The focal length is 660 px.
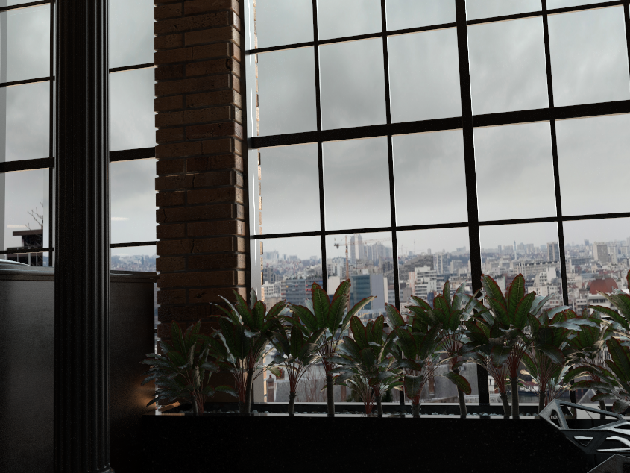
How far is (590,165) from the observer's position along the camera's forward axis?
130 inches

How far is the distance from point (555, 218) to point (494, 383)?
2.90 feet

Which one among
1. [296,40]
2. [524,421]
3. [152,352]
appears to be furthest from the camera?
[296,40]

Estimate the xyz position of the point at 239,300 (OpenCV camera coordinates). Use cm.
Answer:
(-36, 30, 317)

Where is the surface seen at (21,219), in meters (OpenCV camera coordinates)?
(-1.83, -0.10, 4.13)

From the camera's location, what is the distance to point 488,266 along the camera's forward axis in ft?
11.1

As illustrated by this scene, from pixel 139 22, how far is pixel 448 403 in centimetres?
284

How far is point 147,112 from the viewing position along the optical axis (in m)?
3.96

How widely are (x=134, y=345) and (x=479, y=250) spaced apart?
1799mm

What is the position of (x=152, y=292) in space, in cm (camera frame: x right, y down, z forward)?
(-87, 30, 355)

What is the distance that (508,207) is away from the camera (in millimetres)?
3376

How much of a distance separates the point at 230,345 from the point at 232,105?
1.31 metres

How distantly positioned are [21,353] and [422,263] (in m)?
1.95

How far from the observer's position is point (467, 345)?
9.23 ft

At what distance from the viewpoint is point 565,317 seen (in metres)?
2.77

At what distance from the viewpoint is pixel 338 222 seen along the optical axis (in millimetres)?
3602

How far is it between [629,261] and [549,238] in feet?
1.26

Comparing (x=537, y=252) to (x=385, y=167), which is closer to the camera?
(x=537, y=252)

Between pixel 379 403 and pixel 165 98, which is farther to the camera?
pixel 165 98

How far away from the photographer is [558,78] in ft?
11.0

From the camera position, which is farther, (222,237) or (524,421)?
(222,237)

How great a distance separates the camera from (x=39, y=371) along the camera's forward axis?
2.65 metres

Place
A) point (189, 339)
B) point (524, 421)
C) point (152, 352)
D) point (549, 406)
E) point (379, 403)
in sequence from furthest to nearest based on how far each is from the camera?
point (152, 352)
point (189, 339)
point (379, 403)
point (524, 421)
point (549, 406)
